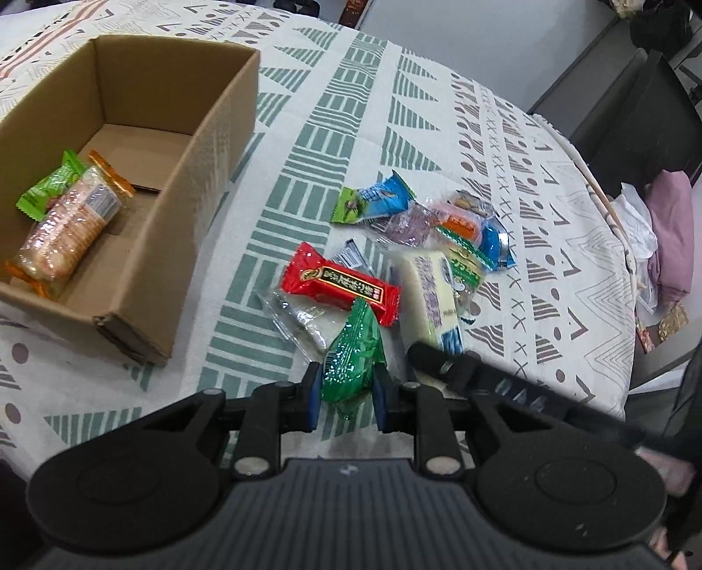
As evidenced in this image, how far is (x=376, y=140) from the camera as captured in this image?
31.3 cm

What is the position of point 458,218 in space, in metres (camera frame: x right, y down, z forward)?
(0.098, -0.065, 0.273)

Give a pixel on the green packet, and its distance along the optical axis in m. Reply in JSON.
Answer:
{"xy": [351, 358], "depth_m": 0.139}

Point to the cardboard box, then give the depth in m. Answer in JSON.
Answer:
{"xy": [211, 145], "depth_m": 0.144}

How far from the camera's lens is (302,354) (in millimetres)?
201

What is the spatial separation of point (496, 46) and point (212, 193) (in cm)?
154.1

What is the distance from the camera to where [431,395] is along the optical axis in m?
0.09

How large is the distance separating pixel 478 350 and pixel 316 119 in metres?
0.27

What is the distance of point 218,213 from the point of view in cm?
21.9

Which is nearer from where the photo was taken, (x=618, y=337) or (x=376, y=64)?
(x=618, y=337)

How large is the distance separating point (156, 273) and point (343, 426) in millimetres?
140

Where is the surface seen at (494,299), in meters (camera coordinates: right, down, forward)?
(0.135, 0.007, 0.280)

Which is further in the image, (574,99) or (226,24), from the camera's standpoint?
(574,99)

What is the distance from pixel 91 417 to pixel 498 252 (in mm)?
350

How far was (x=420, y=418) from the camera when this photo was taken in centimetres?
7.9

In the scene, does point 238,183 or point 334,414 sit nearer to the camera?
point 334,414

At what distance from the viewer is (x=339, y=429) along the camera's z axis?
0.19 meters

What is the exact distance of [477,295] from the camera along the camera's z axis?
0.891 feet

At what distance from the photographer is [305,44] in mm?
378
